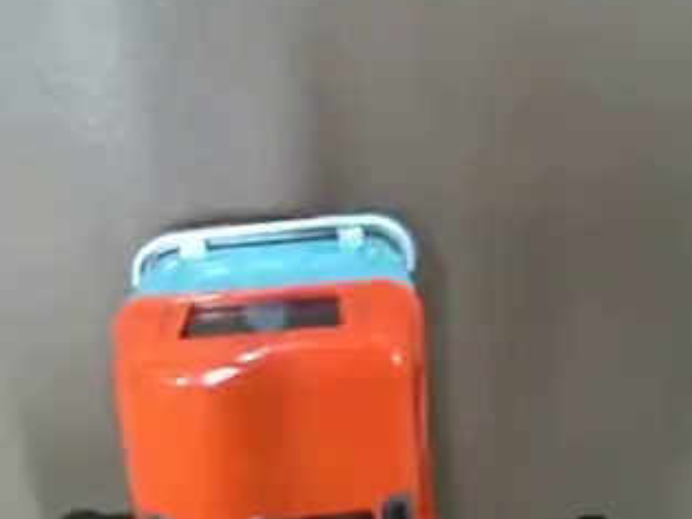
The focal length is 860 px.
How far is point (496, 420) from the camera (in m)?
0.180
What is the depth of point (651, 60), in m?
0.162
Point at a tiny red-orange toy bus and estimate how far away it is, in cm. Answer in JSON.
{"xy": [268, 341], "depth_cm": 12.2}
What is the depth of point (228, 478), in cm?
12.1
